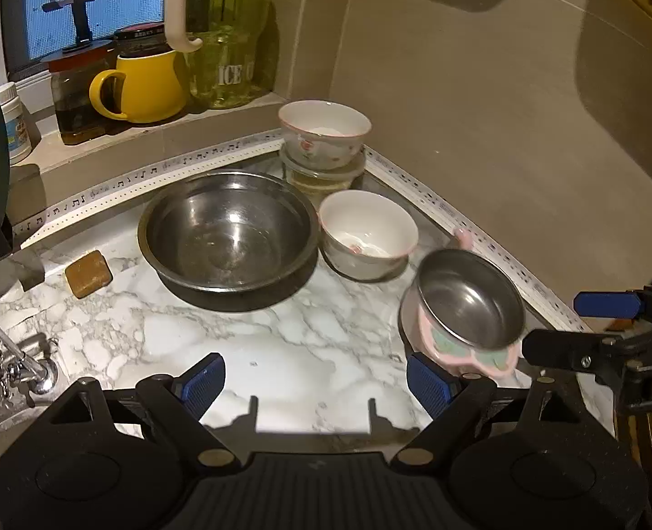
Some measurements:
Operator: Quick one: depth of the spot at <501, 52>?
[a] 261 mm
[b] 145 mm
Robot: a
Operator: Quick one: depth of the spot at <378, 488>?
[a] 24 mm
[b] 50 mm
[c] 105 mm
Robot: b
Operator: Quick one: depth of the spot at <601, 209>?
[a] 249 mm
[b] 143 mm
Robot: a
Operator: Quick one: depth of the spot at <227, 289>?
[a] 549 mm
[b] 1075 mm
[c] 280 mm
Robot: c
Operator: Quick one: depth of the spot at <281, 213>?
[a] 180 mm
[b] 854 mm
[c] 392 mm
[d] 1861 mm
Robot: c
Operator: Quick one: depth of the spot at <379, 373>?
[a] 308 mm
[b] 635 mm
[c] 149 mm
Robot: a
